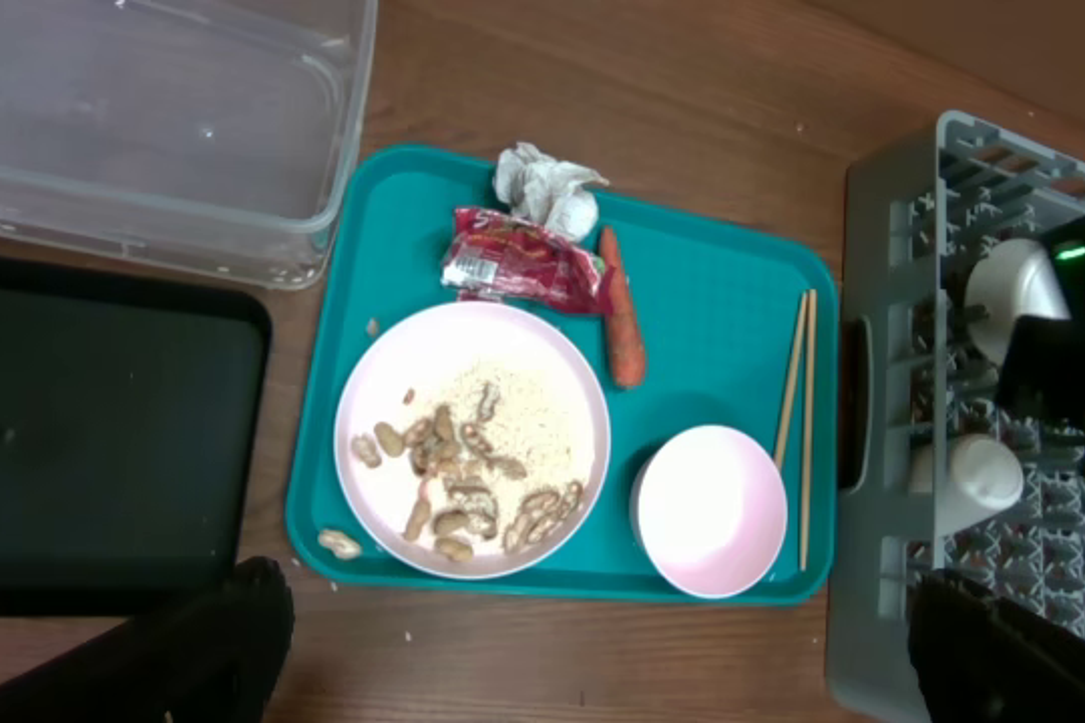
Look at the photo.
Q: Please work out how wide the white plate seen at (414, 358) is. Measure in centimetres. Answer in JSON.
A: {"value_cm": 18.6}
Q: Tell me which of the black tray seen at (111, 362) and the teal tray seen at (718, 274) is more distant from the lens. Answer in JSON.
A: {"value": "teal tray"}
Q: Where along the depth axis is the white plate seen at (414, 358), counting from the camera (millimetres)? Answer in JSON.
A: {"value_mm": 444}
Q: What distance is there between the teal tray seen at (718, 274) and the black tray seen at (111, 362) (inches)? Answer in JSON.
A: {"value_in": 17.1}
